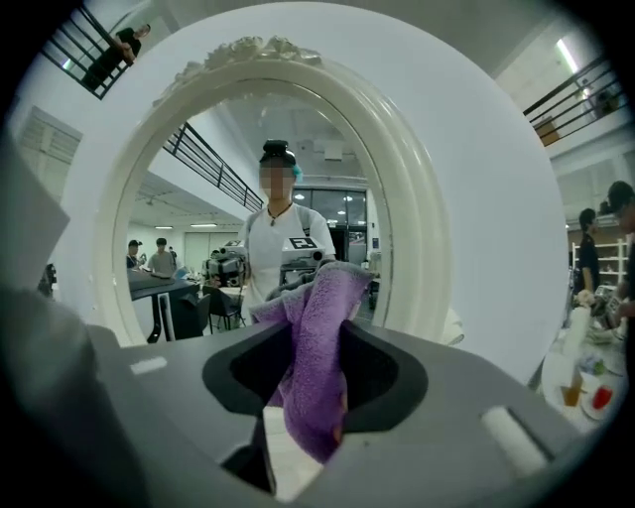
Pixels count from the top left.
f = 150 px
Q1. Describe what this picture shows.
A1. A gripper holds a purple cloth in front of an ornate white-framed mirror that reflects a person in a white shirt, with other people around the bright indoor space.

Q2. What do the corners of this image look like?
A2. The corners are dark, with a strong vignette from a wide fisheye-style view.

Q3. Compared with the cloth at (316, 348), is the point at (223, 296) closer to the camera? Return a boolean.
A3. false

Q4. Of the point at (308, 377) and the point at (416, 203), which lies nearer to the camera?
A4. point at (308, 377)

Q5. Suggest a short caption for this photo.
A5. Gripper holding a purple cloth at a mirror

